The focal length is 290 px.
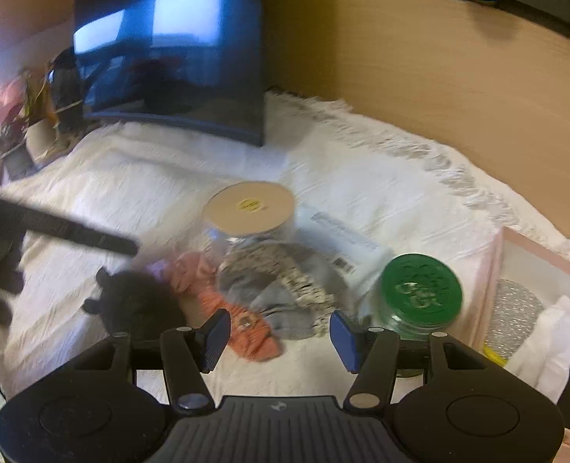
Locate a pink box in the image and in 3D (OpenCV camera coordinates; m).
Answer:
(509,257), at (0.251, 0.024, 0.251)

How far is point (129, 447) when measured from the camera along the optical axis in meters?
0.036

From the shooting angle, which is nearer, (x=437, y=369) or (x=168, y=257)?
(x=437, y=369)

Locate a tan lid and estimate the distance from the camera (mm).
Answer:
(250,209), 228 mm

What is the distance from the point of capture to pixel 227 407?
0.052 meters

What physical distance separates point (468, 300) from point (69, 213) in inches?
23.62

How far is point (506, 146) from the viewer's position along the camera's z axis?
0.868 ft

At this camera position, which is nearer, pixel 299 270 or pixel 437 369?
pixel 437 369

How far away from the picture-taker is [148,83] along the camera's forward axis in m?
0.441

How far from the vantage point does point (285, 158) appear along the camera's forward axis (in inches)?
15.29

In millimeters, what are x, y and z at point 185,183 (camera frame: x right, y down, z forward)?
(-132, -66, 369)

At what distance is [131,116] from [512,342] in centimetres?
74.4

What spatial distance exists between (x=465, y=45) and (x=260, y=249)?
327 millimetres

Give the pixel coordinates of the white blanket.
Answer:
[127,186]

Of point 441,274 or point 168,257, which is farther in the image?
point 168,257

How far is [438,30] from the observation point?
0.808 ft

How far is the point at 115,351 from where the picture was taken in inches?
2.78

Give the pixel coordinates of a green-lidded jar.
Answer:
(419, 291)

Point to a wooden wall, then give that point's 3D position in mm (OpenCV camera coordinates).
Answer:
(431,82), at (180, -188, 291)

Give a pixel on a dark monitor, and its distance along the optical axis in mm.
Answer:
[173, 62], 376 mm

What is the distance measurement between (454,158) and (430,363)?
11.78 inches

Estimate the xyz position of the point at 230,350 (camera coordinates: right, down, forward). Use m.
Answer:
(-0.048, 0.106, 0.240)

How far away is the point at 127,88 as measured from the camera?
490 millimetres
